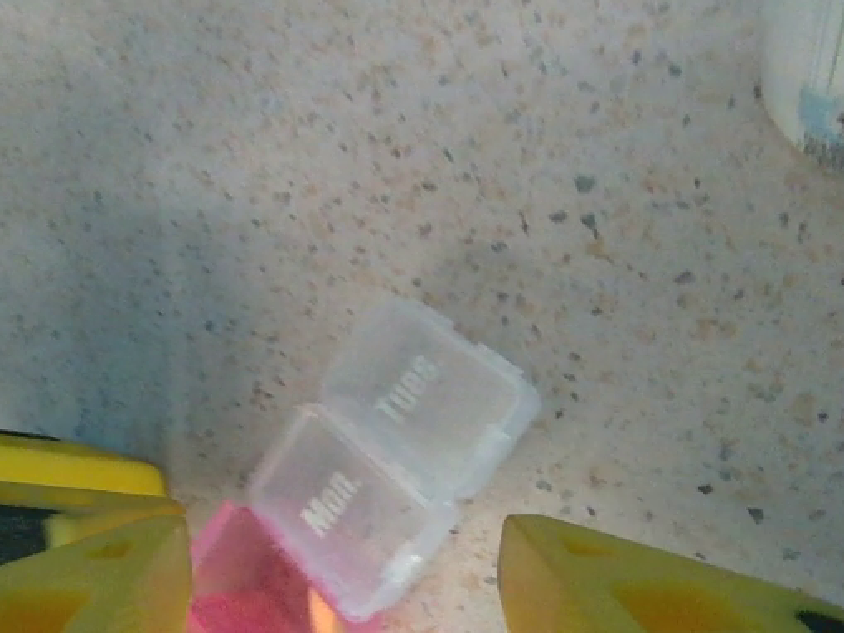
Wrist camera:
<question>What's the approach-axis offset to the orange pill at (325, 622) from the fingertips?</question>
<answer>0.029 metres forward.</answer>
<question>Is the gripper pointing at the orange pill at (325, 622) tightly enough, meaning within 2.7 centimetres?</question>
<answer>nope</answer>
